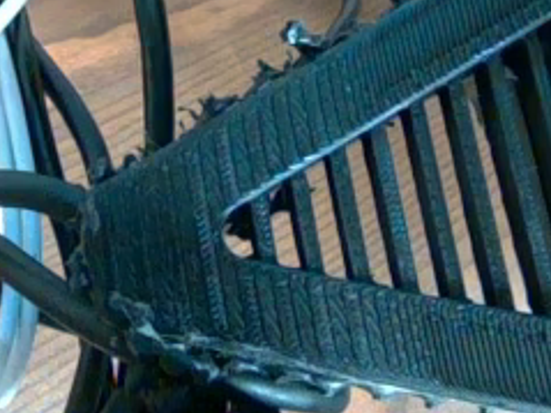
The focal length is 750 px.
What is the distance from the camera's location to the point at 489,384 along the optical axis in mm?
77

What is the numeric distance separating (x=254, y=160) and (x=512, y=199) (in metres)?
0.030

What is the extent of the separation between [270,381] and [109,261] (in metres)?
0.023

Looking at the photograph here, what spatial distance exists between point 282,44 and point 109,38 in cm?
9.3

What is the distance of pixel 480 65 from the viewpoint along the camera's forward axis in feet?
0.280

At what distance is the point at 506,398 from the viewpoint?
0.077m

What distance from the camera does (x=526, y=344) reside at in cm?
7.7

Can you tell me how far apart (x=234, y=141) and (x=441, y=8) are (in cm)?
2.6

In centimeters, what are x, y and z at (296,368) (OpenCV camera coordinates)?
(0.2, 1.7, 8.1)

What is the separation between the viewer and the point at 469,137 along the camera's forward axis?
8.6 centimetres

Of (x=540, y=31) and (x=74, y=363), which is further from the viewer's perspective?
(x=74, y=363)

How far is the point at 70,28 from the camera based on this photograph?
302 millimetres

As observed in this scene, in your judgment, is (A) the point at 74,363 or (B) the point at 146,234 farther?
(A) the point at 74,363

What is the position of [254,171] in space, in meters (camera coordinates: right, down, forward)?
(-0.003, -0.004, 0.082)

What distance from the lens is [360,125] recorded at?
0.082 meters

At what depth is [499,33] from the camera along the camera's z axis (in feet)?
0.264

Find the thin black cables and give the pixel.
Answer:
[28,278]
